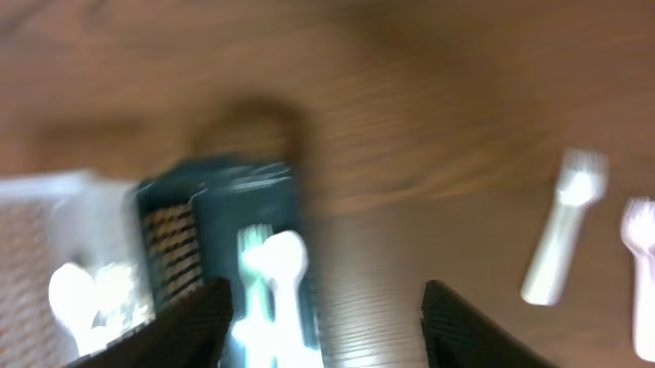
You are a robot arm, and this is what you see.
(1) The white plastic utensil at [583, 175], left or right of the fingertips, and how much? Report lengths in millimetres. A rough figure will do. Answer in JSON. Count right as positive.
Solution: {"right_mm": 250}
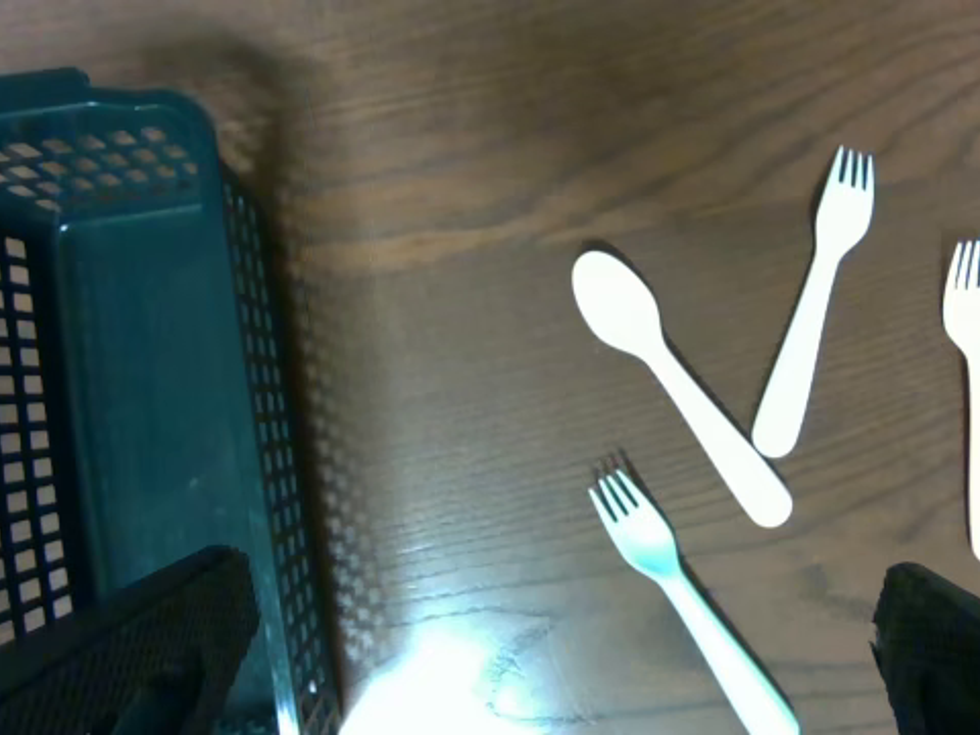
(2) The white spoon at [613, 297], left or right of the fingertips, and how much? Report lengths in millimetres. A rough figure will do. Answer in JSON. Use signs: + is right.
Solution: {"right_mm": 24}
